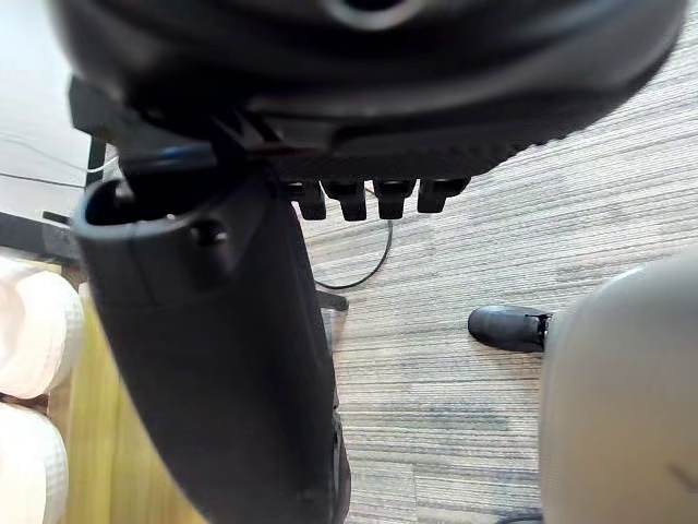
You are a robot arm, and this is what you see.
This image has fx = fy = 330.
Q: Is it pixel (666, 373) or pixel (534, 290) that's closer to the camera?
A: Of the two, pixel (666, 373) and pixel (534, 290), the one nearest the camera is pixel (666, 373).
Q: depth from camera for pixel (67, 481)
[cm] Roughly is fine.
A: The camera is separated from pixel (67, 481) by 20 centimeters.
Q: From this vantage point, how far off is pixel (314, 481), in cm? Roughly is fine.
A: Seen from the camera, pixel (314, 481) lies at a depth of 7 centimeters.
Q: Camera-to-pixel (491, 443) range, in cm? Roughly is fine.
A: Pixel (491, 443) has a depth from the camera of 50 centimeters.
